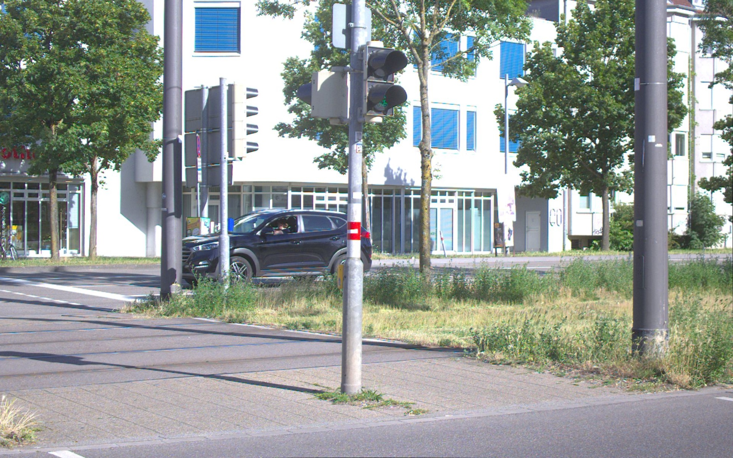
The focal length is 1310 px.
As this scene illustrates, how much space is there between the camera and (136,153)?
1725 inches

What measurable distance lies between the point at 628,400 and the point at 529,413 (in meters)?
1.22

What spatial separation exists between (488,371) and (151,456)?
4993 millimetres

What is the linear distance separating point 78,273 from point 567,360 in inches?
801

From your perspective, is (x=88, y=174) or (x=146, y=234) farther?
(x=146, y=234)

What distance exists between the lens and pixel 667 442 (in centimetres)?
889

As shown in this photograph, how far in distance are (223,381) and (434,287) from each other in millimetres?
9954

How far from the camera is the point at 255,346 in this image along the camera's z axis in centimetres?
1447

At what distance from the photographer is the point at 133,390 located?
10.7 m

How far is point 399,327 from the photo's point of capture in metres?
16.4

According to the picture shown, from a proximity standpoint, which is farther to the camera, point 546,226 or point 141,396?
point 546,226

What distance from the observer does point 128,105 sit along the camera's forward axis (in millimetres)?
37210

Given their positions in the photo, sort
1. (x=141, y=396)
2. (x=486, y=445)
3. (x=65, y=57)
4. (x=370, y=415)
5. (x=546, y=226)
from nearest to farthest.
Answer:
(x=486, y=445)
(x=370, y=415)
(x=141, y=396)
(x=65, y=57)
(x=546, y=226)

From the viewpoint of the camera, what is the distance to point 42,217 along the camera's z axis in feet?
166

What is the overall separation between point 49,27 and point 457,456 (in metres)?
28.2

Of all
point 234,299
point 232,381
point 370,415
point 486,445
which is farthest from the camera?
point 234,299

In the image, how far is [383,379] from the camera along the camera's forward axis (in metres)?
11.6

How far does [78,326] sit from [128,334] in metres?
1.46

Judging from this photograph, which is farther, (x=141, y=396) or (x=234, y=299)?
(x=234, y=299)

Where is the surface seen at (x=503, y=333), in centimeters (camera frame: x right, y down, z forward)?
(170, 132, 1589)

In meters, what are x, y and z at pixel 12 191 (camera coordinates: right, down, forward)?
(-13.13, -1.24, 48.92)

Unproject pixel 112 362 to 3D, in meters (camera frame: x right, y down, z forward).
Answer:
(-2.48, 1.35, 12.94)

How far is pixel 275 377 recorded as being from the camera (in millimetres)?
11684
